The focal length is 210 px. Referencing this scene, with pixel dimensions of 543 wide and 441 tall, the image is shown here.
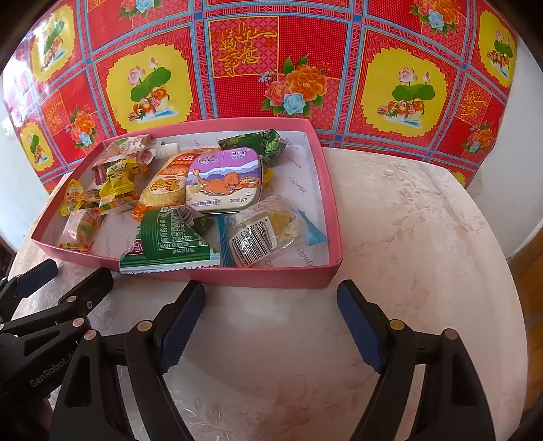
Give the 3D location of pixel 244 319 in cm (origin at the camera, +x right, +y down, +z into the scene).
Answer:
(-1.6, 5.2, 10.8)

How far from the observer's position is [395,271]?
0.408 ft

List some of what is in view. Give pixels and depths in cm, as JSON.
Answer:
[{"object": "green packet", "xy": [169, 237], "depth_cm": 9.2}, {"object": "shallow pink box", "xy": [271, 276], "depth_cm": 10.2}, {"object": "table", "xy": [407, 237], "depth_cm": 14.0}, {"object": "purple mint tin", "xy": [225, 181], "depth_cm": 14.1}, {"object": "barcode", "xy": [261, 233], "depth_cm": 12.5}, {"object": "orange rice cracker pack", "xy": [166, 183], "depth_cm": 14.4}]

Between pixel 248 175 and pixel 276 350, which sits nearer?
pixel 276 350

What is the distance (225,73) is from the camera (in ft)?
0.526

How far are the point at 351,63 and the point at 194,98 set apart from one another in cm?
16.5

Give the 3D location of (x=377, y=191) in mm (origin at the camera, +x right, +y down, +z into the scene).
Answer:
(97, -33, 174)

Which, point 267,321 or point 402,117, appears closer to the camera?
point 267,321

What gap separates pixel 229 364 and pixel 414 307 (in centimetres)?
11.9

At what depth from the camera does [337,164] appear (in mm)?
198

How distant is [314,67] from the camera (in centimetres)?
15.5

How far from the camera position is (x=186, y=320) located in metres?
0.082

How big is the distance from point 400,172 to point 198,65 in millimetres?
239

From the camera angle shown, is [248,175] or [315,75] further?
[315,75]

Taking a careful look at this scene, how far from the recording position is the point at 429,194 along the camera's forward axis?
0.561 feet

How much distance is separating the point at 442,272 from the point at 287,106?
0.211 meters

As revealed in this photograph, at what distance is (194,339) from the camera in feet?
0.326

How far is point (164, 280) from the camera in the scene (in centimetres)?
11.9
